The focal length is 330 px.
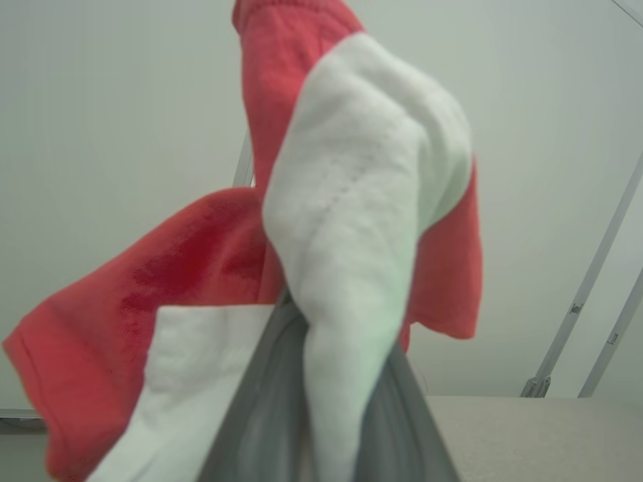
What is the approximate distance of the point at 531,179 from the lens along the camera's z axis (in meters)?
0.822

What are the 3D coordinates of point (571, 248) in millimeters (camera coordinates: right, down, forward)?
(768, 22, 970)

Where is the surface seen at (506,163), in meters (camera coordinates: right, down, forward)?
(0.451, -0.189, 0.780)

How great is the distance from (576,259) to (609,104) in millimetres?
459

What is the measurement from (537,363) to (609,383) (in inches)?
9.19

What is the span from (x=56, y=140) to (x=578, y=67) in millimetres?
1107

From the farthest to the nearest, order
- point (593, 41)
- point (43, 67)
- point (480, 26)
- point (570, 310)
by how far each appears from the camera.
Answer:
point (570, 310), point (593, 41), point (480, 26), point (43, 67)

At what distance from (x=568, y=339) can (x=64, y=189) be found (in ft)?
4.577

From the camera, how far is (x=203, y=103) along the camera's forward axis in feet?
1.773

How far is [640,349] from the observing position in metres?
0.822

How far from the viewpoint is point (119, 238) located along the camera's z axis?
1.835 ft

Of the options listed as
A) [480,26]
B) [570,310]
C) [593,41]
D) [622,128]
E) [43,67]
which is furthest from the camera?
[570,310]

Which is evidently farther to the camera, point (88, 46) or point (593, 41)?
point (593, 41)

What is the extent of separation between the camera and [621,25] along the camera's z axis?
77.4cm

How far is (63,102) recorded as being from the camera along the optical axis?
47.7 centimetres

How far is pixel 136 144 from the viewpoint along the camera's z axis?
52.6 cm

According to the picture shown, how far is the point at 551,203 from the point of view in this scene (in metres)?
0.877

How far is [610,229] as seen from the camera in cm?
97.8

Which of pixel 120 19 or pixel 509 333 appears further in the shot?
pixel 509 333

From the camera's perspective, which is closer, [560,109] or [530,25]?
[530,25]

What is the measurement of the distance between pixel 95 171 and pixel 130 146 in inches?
2.62

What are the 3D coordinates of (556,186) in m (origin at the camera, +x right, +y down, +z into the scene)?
(0.640, -0.149, 0.862)

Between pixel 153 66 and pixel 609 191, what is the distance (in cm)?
123.6
